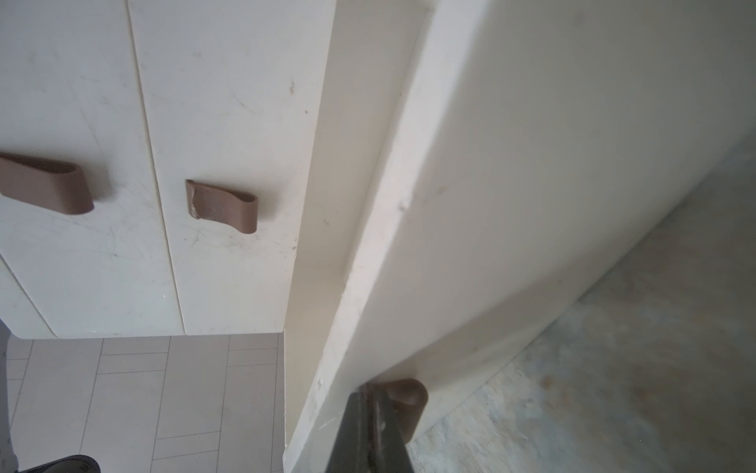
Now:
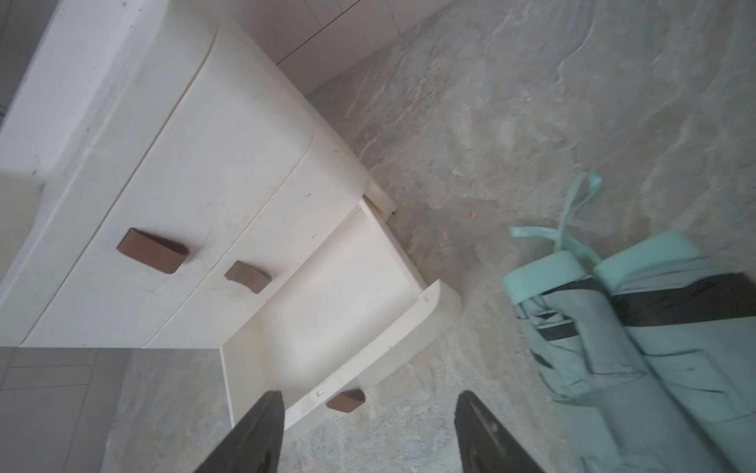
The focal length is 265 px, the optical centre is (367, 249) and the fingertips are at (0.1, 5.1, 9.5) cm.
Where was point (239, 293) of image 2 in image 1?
[241, 244]
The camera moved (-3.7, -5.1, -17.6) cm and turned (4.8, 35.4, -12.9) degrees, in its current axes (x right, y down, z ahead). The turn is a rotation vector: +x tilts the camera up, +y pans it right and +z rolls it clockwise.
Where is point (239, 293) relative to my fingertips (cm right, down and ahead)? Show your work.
Same point in image 1: (241, 244)
Lens distortion: small
Without the rotation = (241, 244) rotated by (-4.8, -35.4, 12.9) degrees = (-96, 191)
Shift in x = -96 - 239 = -335 px
Pixels from centre = -96 - 367 = -463 px
Depth = (focal length * move right - pixels from centre * move ahead) / shift = (265 * (-3.7) - (-463) * (-17.6)) / (-335) = (-980.5 - 8148.8) / (-335) = -9129.3 / (-335) = 27.3 cm
Right of the camera: about -13.1 cm
Down from the camera: about 4.3 cm
Offset = (right, down, depth) - fingertips = (-13.1, 4.3, 27.3) - (0.1, 5.1, 9.5) = (-13.2, -0.8, 17.8) cm
If I closed now, would that point be between the fingertips? no
